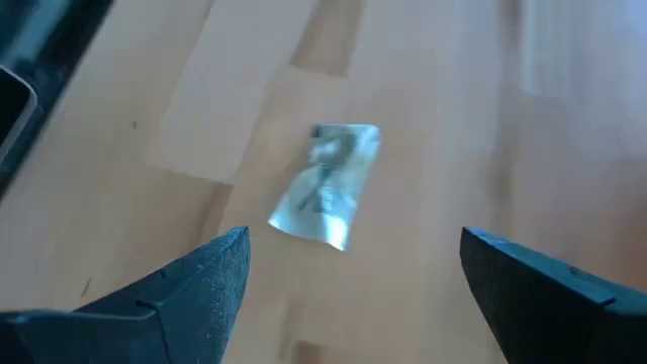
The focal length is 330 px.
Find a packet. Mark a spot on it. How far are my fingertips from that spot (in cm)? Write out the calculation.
Where the fingertips would meet: pixel (359, 238), depth ≈ 10.9 cm
Packet: pixel (328, 184), depth ≈ 14.8 cm
Ahead = object depth − fingertip depth = 14.8 − 10.9 = 3.9 cm
Right of the fingertips ≈ -1.0 cm
Down from the fingertips ≈ -1.8 cm
Straight-line distance = √(ahead² + right² + down²) = √(3.9² + (-1.0)² + (-1.8)²) = 4.4 cm
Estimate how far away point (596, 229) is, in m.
0.16
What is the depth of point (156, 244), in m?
0.14
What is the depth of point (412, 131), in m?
0.17
